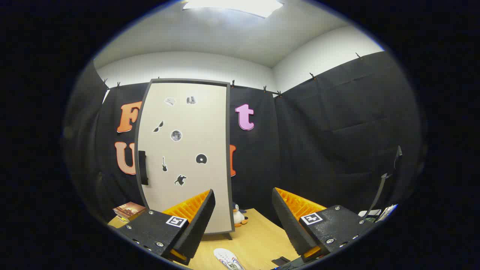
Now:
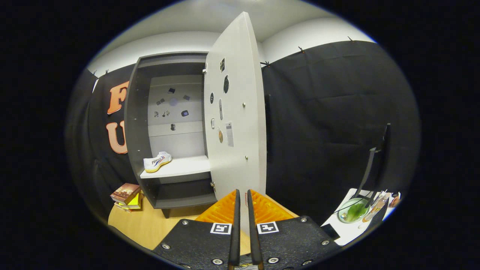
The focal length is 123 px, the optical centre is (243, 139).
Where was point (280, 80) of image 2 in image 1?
[292, 112]
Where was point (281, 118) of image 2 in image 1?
[295, 151]
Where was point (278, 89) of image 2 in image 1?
[291, 122]
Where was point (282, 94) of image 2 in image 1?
[296, 127]
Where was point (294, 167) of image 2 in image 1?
hidden
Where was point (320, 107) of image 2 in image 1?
[332, 138]
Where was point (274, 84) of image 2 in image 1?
[288, 116]
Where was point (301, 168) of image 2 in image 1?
hidden
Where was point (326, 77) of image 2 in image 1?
[337, 107]
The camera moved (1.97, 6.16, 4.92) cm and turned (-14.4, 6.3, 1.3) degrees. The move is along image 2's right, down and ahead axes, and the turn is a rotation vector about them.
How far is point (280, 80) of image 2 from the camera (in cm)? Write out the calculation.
In image 1: (292, 112)
Lens distortion: too large to triangulate
Estimated depth ≈ 106.9 cm
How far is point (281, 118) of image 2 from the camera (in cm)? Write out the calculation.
In image 1: (295, 151)
Lens distortion: small
Without the rotation = (295, 151) rotated by (14.4, -6.3, -1.3) degrees = (280, 119)
Shift in x = 280 − 281 = -1 px, too small to triangulate
Estimated depth ≈ 113.8 cm
